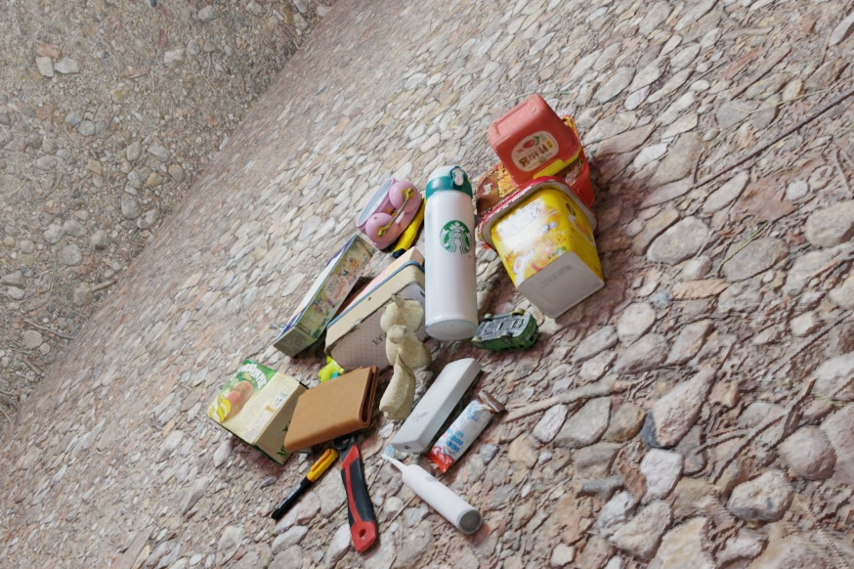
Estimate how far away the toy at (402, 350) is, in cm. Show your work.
Endpoints: (398, 294), (397, 421)
Actual size ≈ 15.7 cm
Apparent size = sqrt((398 - 397)^2 + (421 - 294)^2) = 127 px
Focal length ≈ 900 px
Depth = focal length * actual size / apparent size = 900 * 15.7 / 127 = 111.3 cm
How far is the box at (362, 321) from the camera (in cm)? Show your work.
Endpoints: (324, 351), (423, 269)
Actual size ≈ 17.3 cm
Apparent size = sqrt((423 - 324)^2 + (351 - 269)^2) = 129 px
Depth = focal length * actual size / apparent size = 900 * 17.3 / 129 = 120.7 cm
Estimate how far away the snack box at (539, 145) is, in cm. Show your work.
Endpoints: (501, 163), (562, 119)
Actual size ≈ 9.0 cm
Apparent size = sqrt((562 - 501)^2 + (163 - 119)^2) = 75 px
Depth = focal length * actual size / apparent size = 900 * 9.0 / 75 = 108.0 cm
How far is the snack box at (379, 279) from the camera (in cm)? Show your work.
Endpoints: (347, 305), (423, 260)
Actual size ≈ 13.3 cm
Apparent size = sqrt((423 - 347)^2 + (305 - 260)^2) = 88 px
Depth = focal length * actual size / apparent size = 900 * 13.3 / 88 = 136.0 cm
